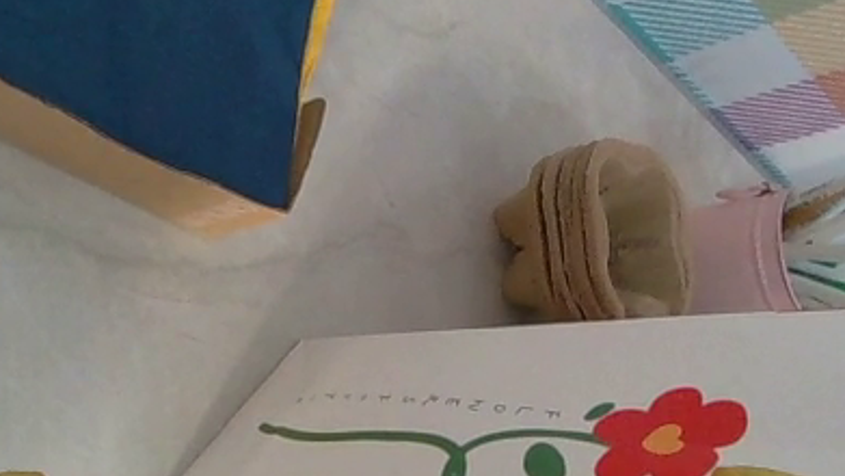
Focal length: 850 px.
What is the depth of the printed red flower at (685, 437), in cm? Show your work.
True span ≈ 3.7 cm
Endpoints: (599, 437), (740, 437)
Span in the image = 740 − 599 = 141 px
Depth = focal length × true span / span in the image = 850 × 3.7 / 141 = 22.3 cm
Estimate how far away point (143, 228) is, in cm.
35.6
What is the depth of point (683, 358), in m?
0.241
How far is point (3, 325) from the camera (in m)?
0.308
